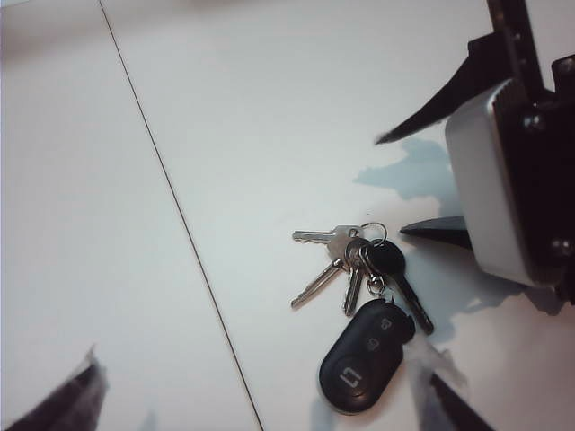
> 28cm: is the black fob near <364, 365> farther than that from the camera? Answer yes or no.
no
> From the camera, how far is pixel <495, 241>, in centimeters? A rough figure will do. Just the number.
15
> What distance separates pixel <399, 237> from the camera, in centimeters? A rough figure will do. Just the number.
28
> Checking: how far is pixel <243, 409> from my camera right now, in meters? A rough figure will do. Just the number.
0.23
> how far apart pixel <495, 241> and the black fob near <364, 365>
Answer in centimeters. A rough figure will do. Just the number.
11
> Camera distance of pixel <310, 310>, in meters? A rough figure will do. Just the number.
0.26
